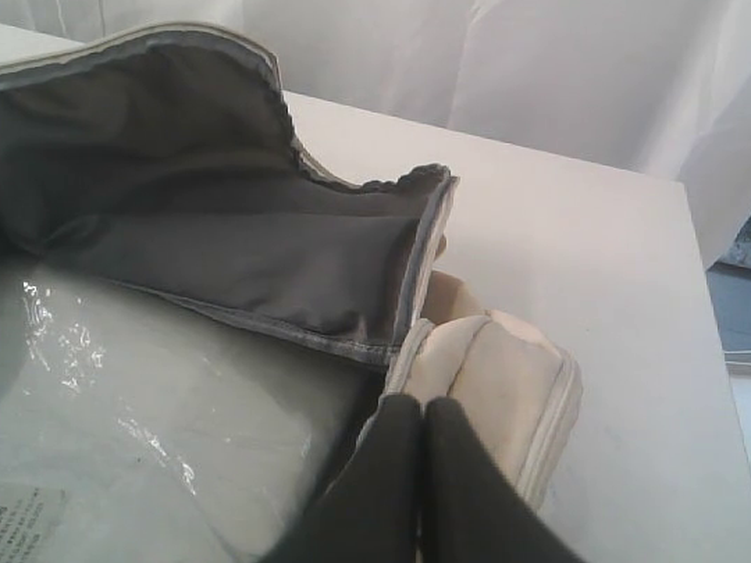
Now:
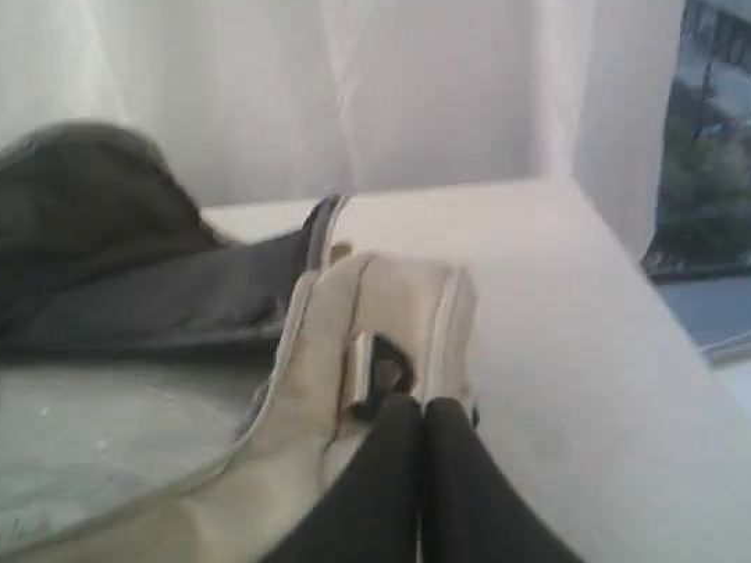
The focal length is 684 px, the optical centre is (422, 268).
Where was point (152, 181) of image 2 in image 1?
[256, 96]
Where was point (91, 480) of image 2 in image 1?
[119, 459]
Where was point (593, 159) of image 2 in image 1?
[709, 167]
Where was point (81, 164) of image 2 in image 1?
[188, 70]
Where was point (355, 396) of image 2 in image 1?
hidden
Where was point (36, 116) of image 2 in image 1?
out of view
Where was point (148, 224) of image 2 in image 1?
[236, 135]
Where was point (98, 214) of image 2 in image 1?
[188, 119]
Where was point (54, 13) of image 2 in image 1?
out of view
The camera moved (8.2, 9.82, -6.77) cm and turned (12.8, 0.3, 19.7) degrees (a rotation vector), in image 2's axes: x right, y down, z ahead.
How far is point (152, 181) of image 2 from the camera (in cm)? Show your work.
Match in image 1: (256, 96)
Lens distortion: small
With the camera's turn undone = (256, 96) rotated by (-12.8, -0.3, -19.7) degrees = (234, 314)
Disparity in y = 314 - 181 = 133 px
Pixels from centre = 314 - 268 = 46 px
Depth = (focal length * move down - pixels from centre * move ahead) / disparity = (684 * 9.82 - 46 * (-6.77)) / 133 = (6716.88 - (-311.42)) / 133 = 7028.3 / 133 = 52.8 cm
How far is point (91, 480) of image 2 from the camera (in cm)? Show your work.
Match in image 1: (119, 459)
Lens distortion: small
With the camera's turn undone = (119, 459) rotated by (-12.8, -0.3, -19.7) degrees = (200, 743)
Disparity in y = 743 - 480 = 263 px
Pixels from centre = 743 - 268 = 475 px
Depth = (focal length * move down - pixels from centre * move ahead) / disparity = (684 * 9.82 - 475 * (-6.77)) / 263 = (6716.88 - (-3215.75)) / 263 = 9932.63 / 263 = 37.8 cm
